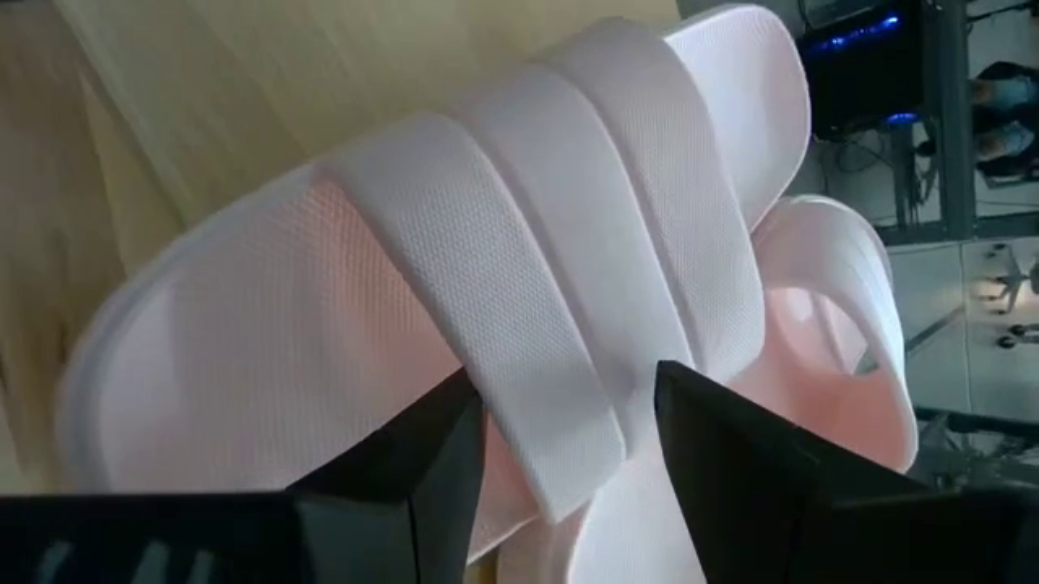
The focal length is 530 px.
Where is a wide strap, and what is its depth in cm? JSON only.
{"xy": [427, 192], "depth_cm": 9.6}
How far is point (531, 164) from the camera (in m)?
0.104
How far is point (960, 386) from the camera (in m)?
3.492
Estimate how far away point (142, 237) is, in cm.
21.9
